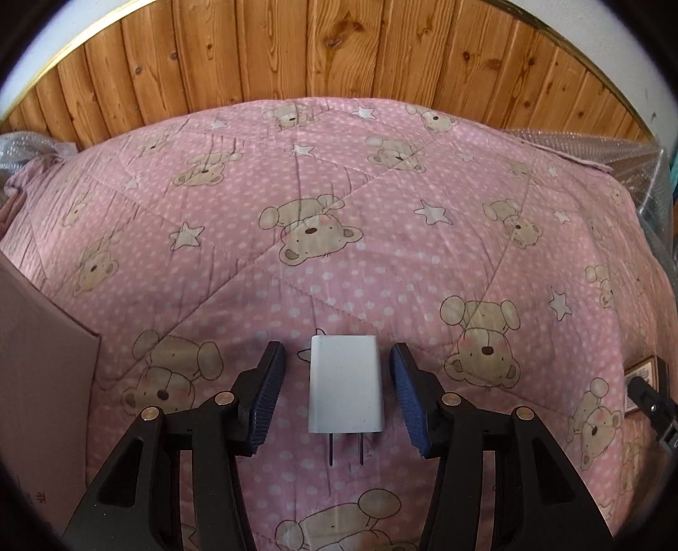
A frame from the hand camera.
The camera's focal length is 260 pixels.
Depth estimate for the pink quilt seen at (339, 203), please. 18 centimetres
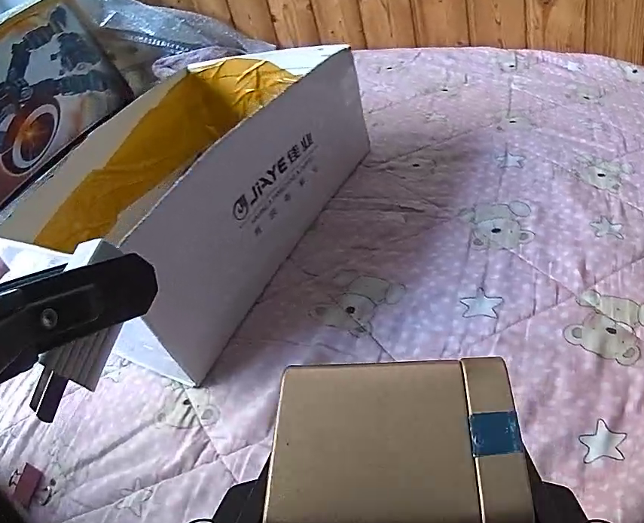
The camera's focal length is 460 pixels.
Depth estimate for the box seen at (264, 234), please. 35 centimetres
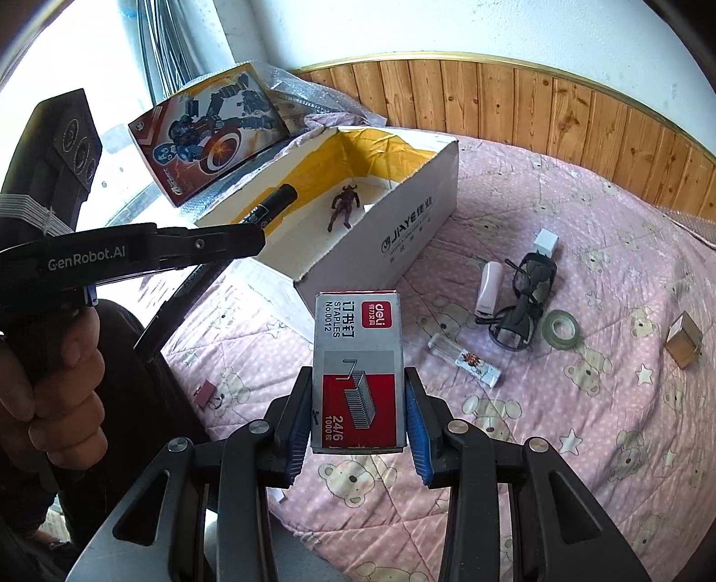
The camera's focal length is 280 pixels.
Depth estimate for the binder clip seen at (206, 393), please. 28 centimetres
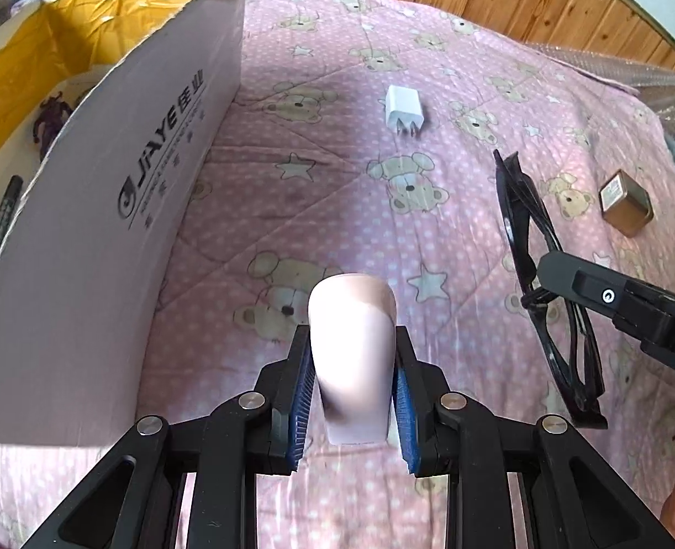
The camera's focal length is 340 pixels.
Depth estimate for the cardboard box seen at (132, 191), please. 13 centimetres
